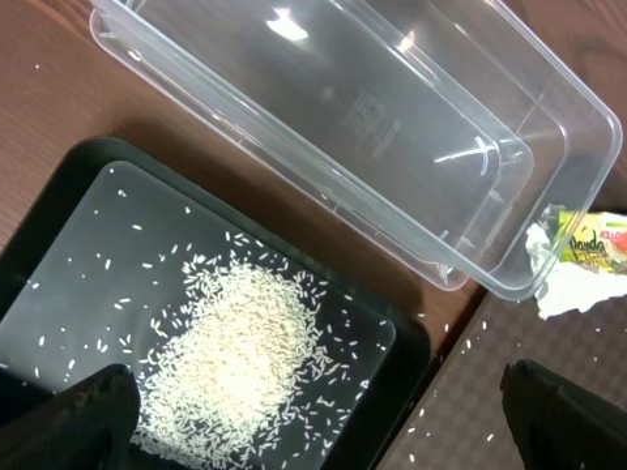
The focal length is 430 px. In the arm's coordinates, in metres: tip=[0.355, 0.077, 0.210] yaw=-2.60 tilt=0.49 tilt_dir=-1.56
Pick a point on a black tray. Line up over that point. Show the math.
Black tray: at (111, 189)
Going straight down, the gripper lands at: (236, 272)
Offset right in the image: about -0.082 m
Offset up in the image: about 0.056 m
Image right, in the arm's axes = (cos(yaw), sin(yaw)) = (cos(-2.60), sin(-2.60)) = (-0.857, -0.516)
Image up, in the arm's axes = (-sin(yaw), cos(yaw)) = (0.516, -0.857)
Move = offset right * image right + offset up * image up = -0.082 * (-0.857, -0.516) + 0.056 * (0.516, -0.857) = (0.099, -0.006) m
Goal = tip + move = (0.355, 0.077) + (0.099, -0.006) = (0.454, 0.071) m
Distance to move = sqrt(0.099^2 + (-0.006)^2) = 0.099 m
Lined up already (within 0.02 m)? 0.099 >= 0.02, so no
